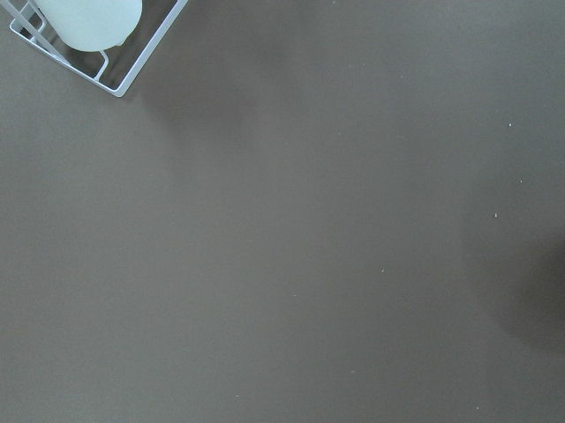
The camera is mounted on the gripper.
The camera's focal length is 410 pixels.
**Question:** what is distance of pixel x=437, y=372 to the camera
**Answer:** about 39.6 centimeters

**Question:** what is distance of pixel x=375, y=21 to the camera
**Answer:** about 43.7 centimeters

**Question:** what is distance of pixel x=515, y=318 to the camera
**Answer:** about 40.6 centimeters

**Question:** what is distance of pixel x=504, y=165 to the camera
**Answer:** about 42.4 centimeters

